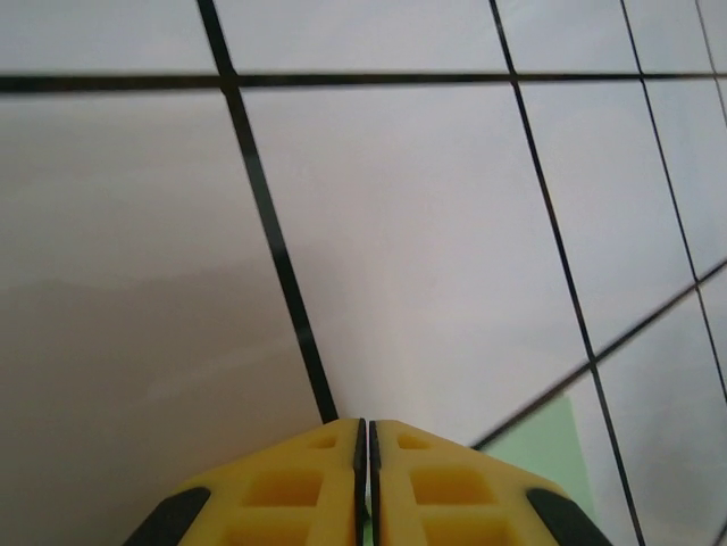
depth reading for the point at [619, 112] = 18.9 centimeters
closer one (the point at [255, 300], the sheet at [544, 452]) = the point at [255, 300]
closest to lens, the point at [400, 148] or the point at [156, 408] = the point at [156, 408]
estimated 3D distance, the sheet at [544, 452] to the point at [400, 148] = 9.8 centimeters
